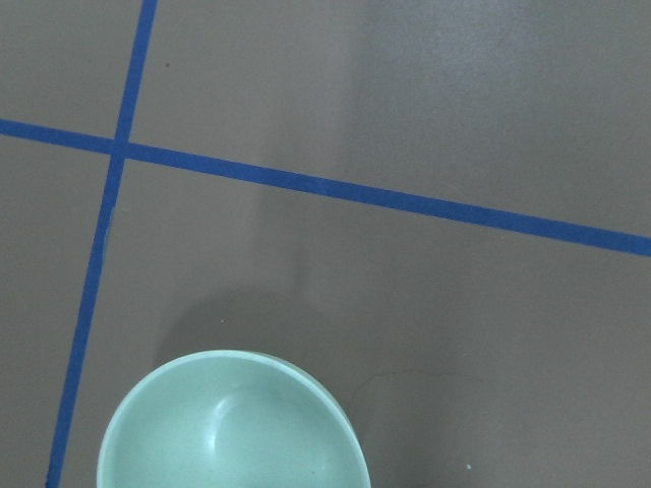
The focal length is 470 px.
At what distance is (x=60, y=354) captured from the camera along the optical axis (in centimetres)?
29.9

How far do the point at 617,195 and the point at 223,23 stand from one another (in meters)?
0.248

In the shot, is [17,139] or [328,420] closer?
[328,420]

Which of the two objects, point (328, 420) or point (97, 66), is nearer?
point (328, 420)

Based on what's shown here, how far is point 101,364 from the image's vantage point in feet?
0.968

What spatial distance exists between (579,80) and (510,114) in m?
0.040

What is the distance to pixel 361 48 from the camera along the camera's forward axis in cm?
27.5

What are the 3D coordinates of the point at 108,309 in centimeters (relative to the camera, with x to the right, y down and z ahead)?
(-13.7, 4.2, 29.5)

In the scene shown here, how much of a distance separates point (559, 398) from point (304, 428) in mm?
142

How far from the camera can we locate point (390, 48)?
0.893 ft

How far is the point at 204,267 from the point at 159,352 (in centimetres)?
6.0

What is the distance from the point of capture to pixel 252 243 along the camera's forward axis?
0.926 ft

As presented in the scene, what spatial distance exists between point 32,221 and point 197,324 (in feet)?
0.429

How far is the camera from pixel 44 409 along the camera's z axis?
11.81 inches

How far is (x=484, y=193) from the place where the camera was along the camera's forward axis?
0.263 meters

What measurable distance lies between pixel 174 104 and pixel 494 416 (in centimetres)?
26.3

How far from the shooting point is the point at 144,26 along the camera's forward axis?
0.294 m

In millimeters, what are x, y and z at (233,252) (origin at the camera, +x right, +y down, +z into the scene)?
(-56, 6, 284)

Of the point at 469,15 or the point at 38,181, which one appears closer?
the point at 469,15

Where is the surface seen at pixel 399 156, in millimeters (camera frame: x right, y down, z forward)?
(42, -50, 270)

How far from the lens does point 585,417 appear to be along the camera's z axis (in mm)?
253
